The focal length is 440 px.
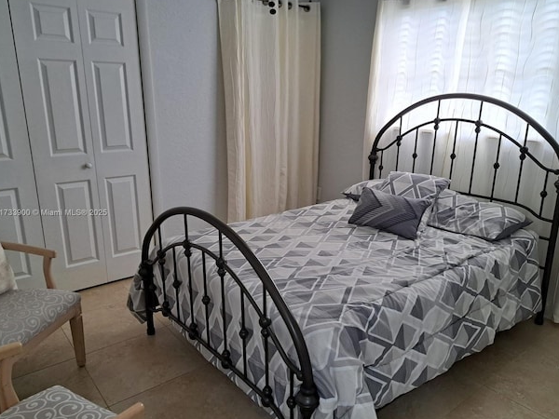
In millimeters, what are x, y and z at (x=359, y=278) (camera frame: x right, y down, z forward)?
(350, 305, 1904)

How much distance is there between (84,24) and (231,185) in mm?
1534

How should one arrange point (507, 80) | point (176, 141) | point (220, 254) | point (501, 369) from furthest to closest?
point (176, 141), point (507, 80), point (501, 369), point (220, 254)

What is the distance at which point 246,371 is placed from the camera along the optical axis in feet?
5.90

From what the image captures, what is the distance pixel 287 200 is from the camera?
4.11 metres

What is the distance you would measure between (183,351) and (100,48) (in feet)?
6.65

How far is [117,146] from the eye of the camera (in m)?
3.11

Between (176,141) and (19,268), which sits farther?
(176,141)

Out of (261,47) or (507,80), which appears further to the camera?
(261,47)

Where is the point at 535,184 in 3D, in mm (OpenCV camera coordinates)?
(1564, -151, 2642)

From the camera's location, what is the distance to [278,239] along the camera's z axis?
7.98ft

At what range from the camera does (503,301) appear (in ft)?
7.48

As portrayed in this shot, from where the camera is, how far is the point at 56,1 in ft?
8.87

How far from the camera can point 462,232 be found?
2.52 metres

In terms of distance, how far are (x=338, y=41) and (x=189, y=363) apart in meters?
2.89

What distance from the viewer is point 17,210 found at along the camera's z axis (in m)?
2.78

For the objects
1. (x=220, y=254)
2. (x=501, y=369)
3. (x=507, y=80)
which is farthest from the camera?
(x=507, y=80)

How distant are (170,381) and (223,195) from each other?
1861 millimetres

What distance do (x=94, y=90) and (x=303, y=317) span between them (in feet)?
7.36

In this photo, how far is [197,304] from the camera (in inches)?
82.8

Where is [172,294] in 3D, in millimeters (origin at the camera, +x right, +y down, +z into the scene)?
(-564, 451, 2310)

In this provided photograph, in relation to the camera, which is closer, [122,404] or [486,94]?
[122,404]

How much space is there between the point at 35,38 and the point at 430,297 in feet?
8.80
